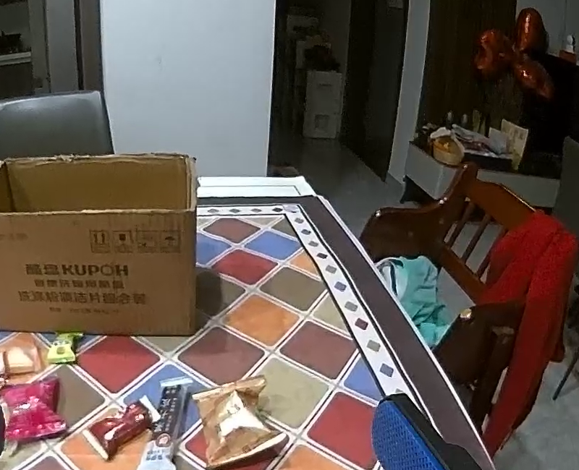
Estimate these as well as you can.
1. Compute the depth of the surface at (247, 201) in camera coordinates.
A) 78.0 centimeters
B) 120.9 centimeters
A)
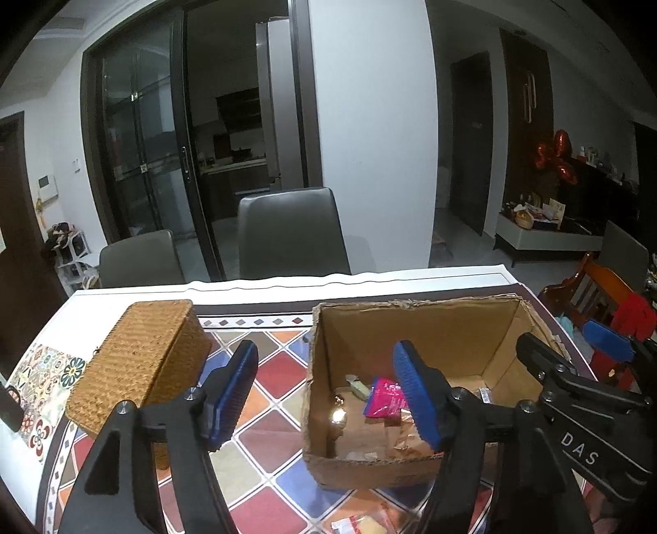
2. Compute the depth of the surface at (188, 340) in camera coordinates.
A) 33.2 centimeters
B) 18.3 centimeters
A)
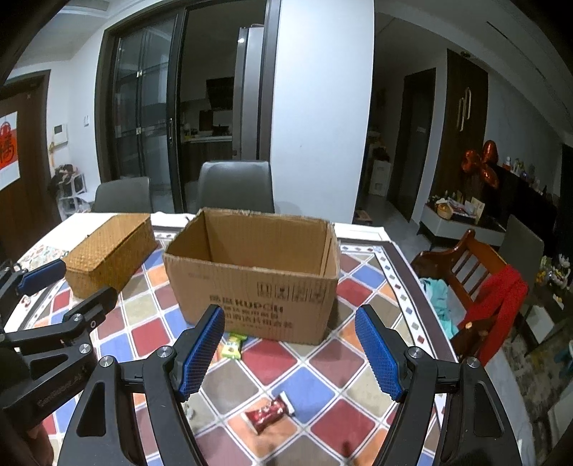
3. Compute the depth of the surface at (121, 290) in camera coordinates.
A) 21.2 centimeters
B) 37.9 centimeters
B)
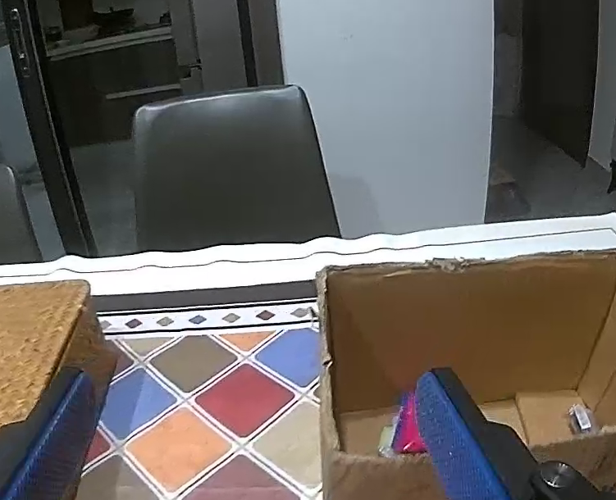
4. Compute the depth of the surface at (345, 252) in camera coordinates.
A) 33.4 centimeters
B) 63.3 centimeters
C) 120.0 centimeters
B)
